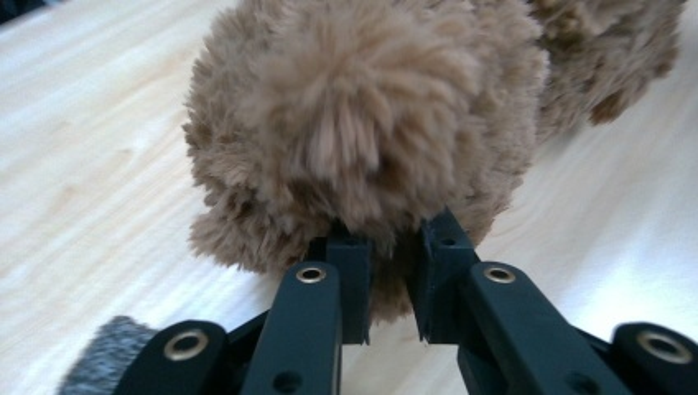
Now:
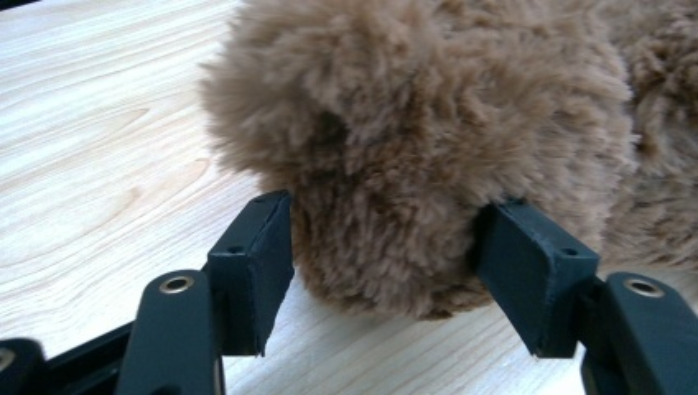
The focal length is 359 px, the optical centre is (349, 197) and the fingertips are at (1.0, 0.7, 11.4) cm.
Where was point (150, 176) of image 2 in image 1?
[82, 174]
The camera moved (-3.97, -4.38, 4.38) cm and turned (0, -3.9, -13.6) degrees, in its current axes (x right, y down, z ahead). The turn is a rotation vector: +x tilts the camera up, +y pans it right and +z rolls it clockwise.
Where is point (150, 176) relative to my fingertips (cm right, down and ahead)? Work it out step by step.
Same point in image 1: (82, 174)
Lens distortion: small
Corrected for the turn = (82, 174) rotated by (0, 3.9, 13.6) degrees = (130, 119)
Disparity in y = 119 - 176 = -57 px
Pixels from centre = 119 - 197 = -78 px
Depth = (focal length · move down - pixels from centre · move ahead) / disparity = (359 · (-4.38) - (-78) · 4.38) / (-57) = (-1572.42 - (-341.64)) / (-57) = -1230.78 / (-57) = 21.6 cm
Right of the camera = (x - centre x) · depth / focal length = (150 - 349) · 21.6 / 359 = -12.0 cm
Down from the camera = (y - centre y) · depth / focal length = (176 - 197) · 21.6 / 359 = -1.3 cm
Offset = (right, down, depth) - fingertips = (-12.0, -1.3, 21.6) - (1.0, 0.7, 11.4) = (-13.0, -2.0, 10.2) cm
Would closing now pinch that exact spot? no
